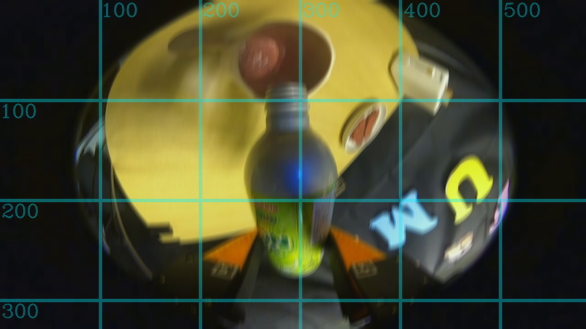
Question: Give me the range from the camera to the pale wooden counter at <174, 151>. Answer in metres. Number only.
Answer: 0.181

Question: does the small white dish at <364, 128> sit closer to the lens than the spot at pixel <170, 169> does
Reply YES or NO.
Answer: NO

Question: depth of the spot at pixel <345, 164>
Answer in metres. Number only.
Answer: 0.568

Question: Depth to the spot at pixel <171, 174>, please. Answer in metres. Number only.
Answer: 0.203

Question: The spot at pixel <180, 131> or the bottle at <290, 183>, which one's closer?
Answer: bottle at <290, 183>

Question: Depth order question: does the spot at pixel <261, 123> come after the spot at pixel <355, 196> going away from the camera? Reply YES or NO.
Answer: NO

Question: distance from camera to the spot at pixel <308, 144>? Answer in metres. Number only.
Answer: 0.082

